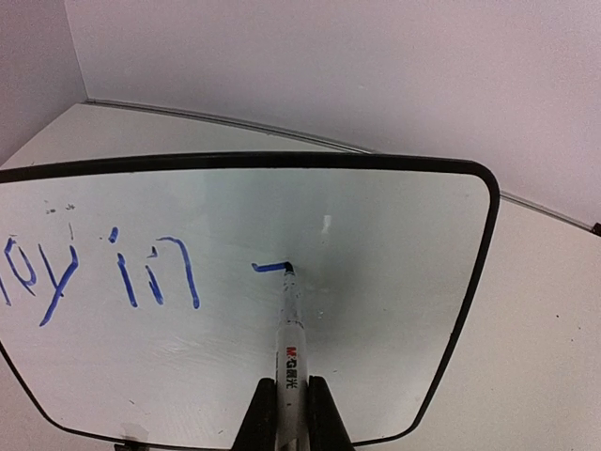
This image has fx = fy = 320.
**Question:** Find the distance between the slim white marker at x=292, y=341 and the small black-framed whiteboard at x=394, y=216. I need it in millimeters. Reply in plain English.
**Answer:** A straight line from the slim white marker at x=292, y=341 to the small black-framed whiteboard at x=394, y=216 would be 69 millimetres long.

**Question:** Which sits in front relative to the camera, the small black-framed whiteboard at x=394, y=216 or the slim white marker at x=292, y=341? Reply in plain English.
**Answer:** In the comparison between the small black-framed whiteboard at x=394, y=216 and the slim white marker at x=292, y=341, the closer to the camera is the slim white marker.

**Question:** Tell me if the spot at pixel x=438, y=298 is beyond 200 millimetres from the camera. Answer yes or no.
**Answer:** no

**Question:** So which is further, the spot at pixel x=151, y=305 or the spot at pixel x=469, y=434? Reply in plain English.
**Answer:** Ranking the spot at pixel x=151, y=305 and the spot at pixel x=469, y=434 by depth, the farther comes out as the spot at pixel x=469, y=434.

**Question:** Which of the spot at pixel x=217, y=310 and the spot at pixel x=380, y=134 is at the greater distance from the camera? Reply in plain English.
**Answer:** Of the spot at pixel x=217, y=310 and the spot at pixel x=380, y=134, the more distant from the viewpoint is the spot at pixel x=380, y=134.

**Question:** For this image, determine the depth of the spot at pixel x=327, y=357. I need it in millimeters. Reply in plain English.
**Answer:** The scene depth at the spot at pixel x=327, y=357 is 165 millimetres.

